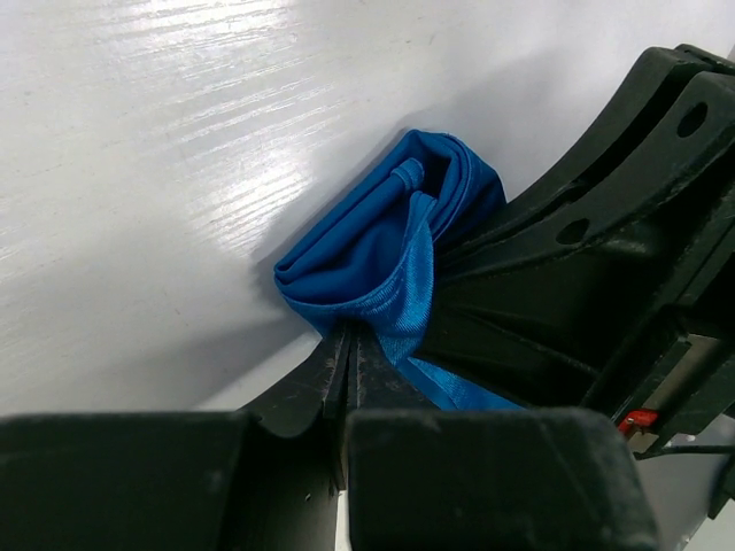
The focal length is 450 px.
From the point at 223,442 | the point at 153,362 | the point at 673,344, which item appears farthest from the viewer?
the point at 153,362

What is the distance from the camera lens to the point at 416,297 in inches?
5.30

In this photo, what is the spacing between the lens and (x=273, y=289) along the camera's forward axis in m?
0.145

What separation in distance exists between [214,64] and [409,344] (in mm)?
96

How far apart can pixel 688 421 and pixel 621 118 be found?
0.273 ft

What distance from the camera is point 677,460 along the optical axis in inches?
21.45

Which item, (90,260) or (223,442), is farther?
(90,260)

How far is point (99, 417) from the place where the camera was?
0.033 m

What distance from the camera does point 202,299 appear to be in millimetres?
132

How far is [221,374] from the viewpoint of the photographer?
0.144m

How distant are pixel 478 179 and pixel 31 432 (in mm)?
139

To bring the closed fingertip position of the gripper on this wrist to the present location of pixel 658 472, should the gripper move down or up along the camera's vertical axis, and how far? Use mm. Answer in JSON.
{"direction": "down", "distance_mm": 205}

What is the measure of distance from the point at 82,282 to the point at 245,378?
0.058 metres

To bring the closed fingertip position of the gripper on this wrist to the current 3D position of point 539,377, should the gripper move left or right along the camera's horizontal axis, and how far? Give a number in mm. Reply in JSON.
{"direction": "right", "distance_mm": 60}

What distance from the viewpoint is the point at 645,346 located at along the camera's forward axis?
0.376ft

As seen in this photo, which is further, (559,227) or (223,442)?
(559,227)

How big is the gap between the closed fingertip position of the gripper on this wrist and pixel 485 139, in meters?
0.094

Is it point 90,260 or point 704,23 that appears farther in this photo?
point 704,23

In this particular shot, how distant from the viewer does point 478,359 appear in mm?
149

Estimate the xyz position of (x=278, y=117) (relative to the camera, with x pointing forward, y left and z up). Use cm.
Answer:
(12.8, 2.6, 4.7)

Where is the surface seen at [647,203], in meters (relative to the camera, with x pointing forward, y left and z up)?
(0.098, -0.061, 0.017)

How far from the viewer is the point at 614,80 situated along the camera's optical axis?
0.216 meters

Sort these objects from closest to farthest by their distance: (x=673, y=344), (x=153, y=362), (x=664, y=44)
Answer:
1. (x=673, y=344)
2. (x=153, y=362)
3. (x=664, y=44)

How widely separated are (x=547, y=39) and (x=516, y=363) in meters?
0.132

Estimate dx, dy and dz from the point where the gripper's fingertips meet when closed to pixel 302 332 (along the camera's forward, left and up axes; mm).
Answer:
(8, 18, -1)

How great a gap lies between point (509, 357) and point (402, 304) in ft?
0.133

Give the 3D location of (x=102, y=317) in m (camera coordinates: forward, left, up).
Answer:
(0.118, 0.071, -0.009)
